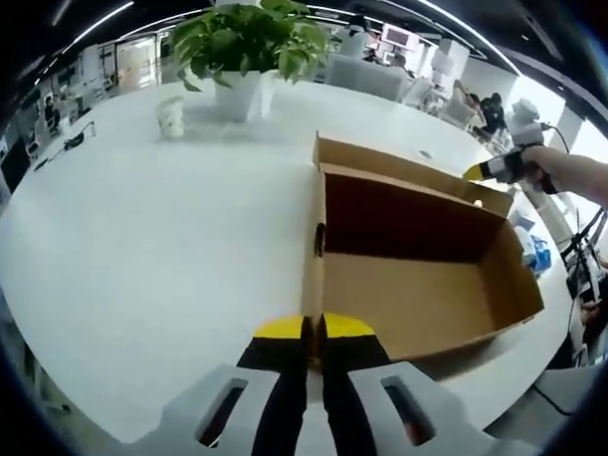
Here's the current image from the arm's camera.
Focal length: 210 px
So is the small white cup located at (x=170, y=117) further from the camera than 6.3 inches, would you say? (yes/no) yes
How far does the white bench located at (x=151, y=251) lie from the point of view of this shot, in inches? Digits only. 8.1
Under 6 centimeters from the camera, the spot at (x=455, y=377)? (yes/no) no
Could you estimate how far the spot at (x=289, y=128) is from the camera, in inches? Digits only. 17.1
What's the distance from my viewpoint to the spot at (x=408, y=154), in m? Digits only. 0.447
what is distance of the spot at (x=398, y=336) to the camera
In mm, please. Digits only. 171
